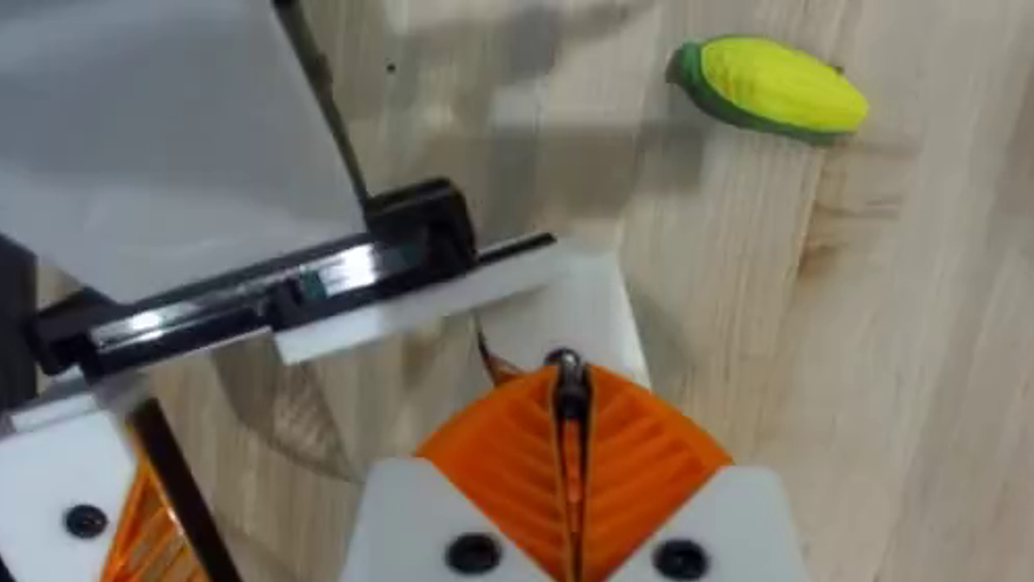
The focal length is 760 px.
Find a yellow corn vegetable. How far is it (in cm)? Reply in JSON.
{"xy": [768, 88], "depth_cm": 32.9}
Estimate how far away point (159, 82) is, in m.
0.11
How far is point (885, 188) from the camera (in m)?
0.38
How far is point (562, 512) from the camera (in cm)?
14.2
